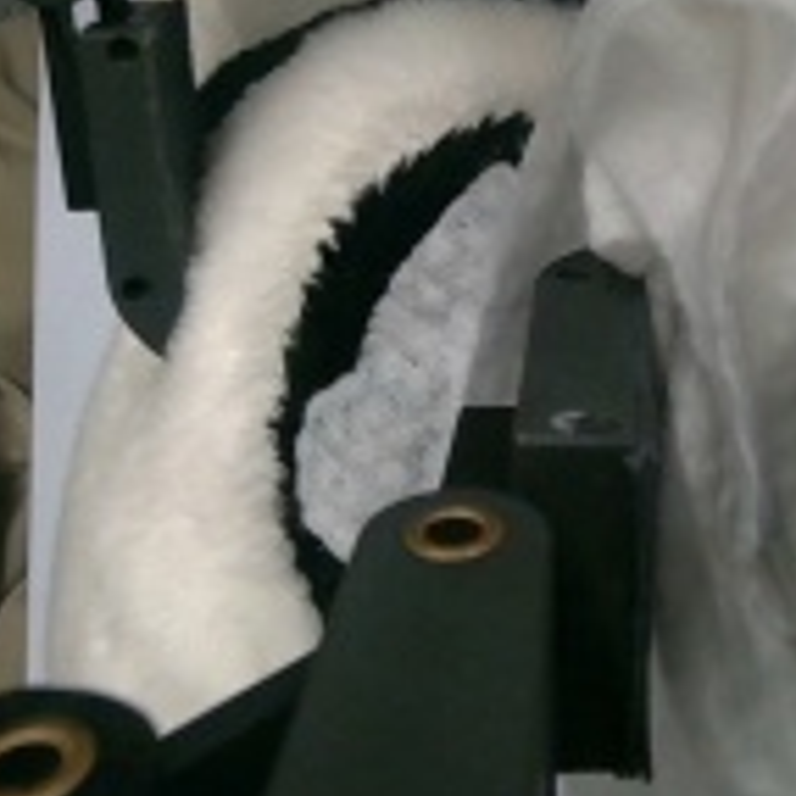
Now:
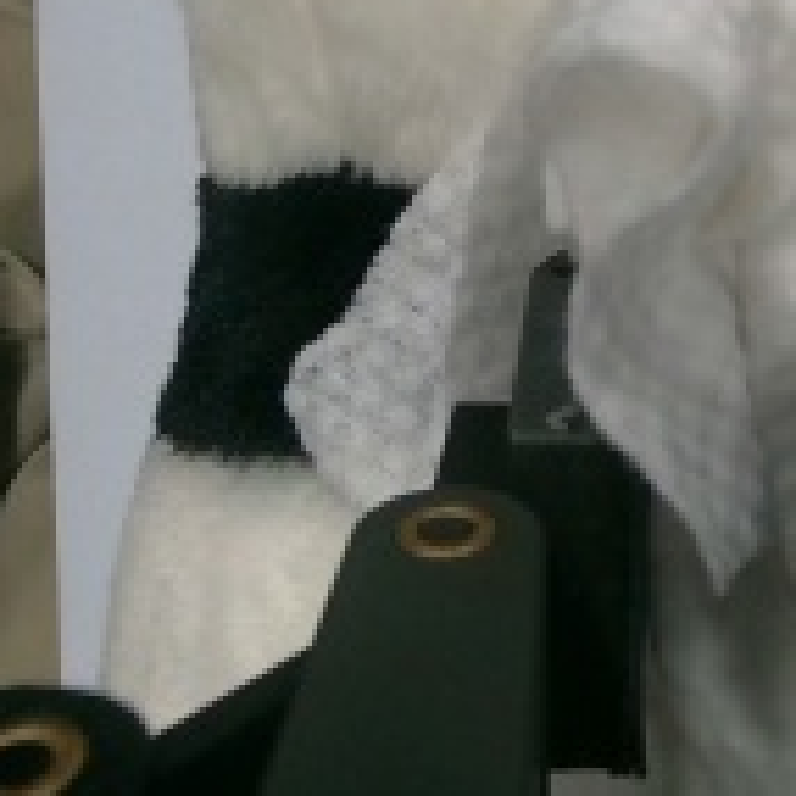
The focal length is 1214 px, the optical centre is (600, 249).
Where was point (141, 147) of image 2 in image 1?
hidden
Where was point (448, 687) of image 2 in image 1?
on the gripper
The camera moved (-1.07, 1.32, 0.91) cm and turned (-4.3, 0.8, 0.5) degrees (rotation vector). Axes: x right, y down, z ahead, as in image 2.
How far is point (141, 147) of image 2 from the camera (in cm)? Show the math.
Same point in image 1: hidden, so can't triangulate
Estimated depth ~ 26.7 cm
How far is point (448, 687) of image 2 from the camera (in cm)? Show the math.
Same point in image 1: it moves with the camera, so can't triangulate
Estimated depth ~ 5.6 cm
